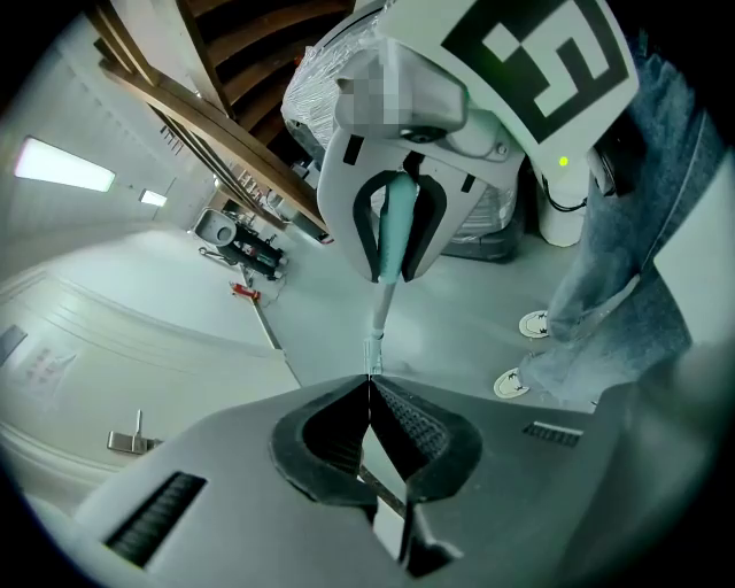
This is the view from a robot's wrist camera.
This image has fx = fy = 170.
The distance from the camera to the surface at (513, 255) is 839 mm.
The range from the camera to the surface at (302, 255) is 2330 mm.
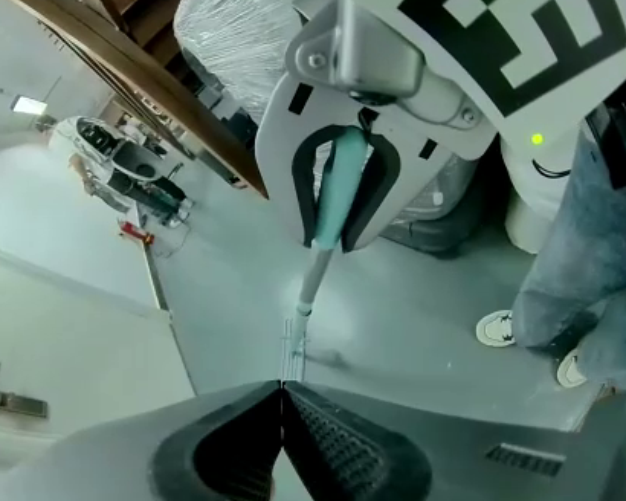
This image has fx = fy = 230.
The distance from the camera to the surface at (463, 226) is 877 mm.
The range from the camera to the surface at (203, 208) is 2211 mm.
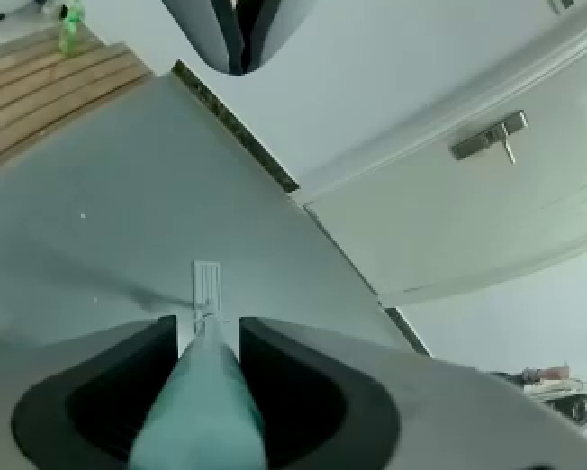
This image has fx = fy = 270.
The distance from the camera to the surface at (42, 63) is 801 mm.
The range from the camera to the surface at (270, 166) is 1627 mm.
